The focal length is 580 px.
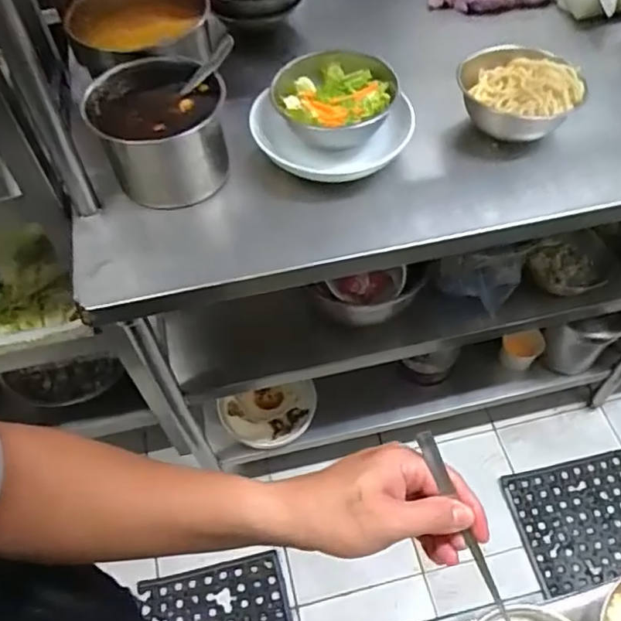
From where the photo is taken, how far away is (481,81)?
856mm

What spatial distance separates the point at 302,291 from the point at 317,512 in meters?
0.695

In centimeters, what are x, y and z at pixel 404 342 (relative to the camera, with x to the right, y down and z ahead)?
(17.4, 6.0, 107.4)

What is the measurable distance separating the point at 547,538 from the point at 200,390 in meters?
0.925

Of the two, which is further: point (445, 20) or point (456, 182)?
point (445, 20)

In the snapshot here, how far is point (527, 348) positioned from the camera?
1351 mm

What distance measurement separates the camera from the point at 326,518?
0.364 meters

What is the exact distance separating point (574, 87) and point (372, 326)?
0.491 meters

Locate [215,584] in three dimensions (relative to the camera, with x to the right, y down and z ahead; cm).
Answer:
(-22.3, 64.2, 132.2)

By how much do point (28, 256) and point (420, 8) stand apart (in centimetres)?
81.3

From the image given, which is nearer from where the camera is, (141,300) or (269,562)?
(141,300)

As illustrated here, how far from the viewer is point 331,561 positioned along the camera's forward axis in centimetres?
134.9

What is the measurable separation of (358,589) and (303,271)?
896 mm

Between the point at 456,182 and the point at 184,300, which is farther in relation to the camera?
the point at 456,182

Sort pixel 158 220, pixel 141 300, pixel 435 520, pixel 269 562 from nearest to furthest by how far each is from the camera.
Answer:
pixel 435 520, pixel 141 300, pixel 158 220, pixel 269 562

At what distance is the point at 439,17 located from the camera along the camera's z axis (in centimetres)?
107.5

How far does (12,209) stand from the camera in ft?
2.678

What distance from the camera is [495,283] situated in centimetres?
102.2

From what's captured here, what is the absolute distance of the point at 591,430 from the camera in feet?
4.984

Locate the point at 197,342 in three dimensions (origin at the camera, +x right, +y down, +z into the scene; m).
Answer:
(-0.232, 0.069, 1.205)

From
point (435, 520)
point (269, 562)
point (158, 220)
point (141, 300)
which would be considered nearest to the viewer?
point (435, 520)

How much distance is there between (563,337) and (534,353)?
0.244 feet

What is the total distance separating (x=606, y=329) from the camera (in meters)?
1.276
